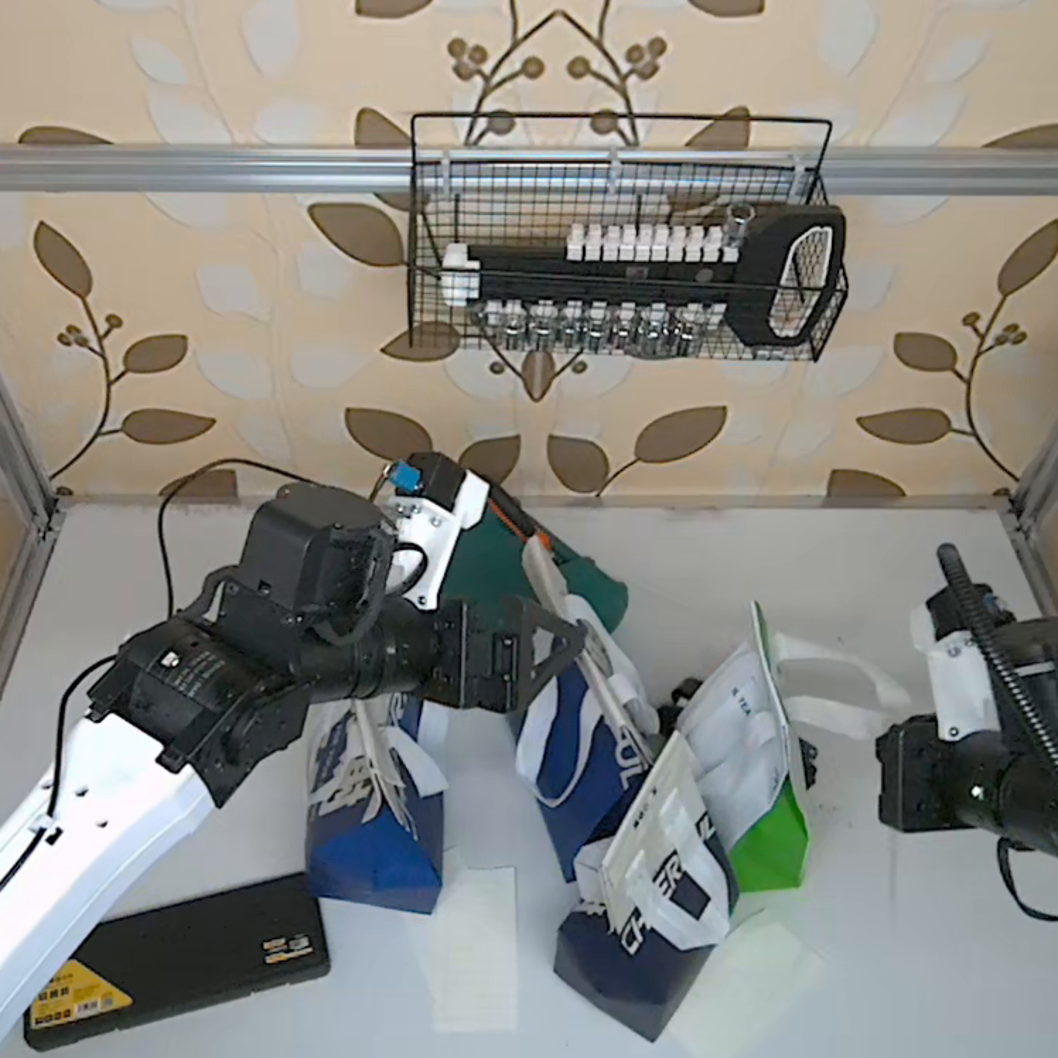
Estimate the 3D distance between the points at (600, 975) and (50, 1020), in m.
0.442
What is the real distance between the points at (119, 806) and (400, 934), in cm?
50.1
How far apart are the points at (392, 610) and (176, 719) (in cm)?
15.5
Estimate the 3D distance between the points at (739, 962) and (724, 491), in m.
0.575
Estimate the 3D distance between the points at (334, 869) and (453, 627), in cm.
32.0
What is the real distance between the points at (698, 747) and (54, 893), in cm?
57.2
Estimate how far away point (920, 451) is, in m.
1.212
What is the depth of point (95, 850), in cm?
44.7
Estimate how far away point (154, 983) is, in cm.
87.0
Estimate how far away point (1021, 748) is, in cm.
53.4
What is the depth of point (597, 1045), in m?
0.847
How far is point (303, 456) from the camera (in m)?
1.214
